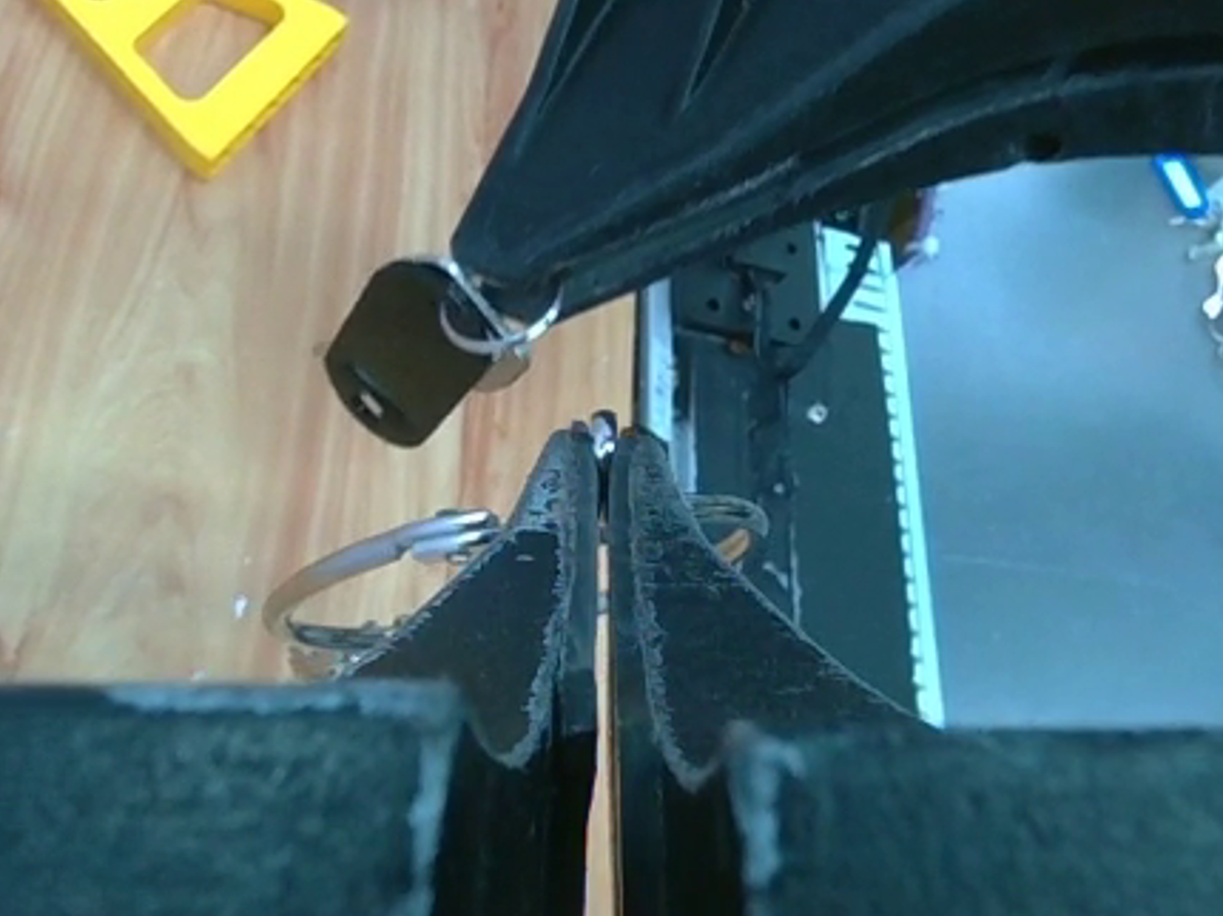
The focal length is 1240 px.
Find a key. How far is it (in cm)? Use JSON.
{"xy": [405, 379], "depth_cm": 18.8}
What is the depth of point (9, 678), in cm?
36.8
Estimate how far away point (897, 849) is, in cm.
3.2
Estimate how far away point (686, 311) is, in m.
0.530
